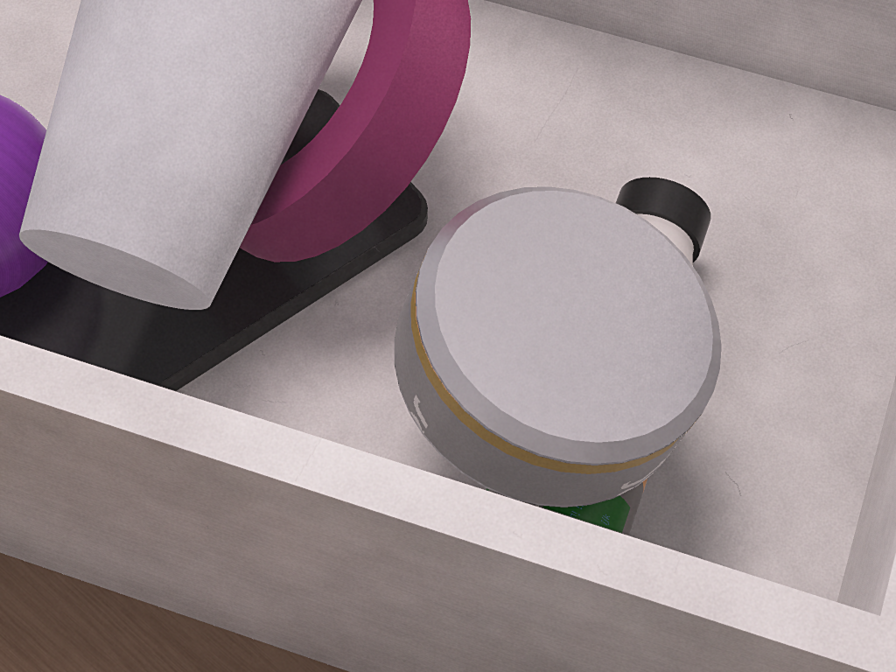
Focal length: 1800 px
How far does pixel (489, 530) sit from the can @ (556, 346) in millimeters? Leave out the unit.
76
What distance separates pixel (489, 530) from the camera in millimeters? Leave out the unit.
408
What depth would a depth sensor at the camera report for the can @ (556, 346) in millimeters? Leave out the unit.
469
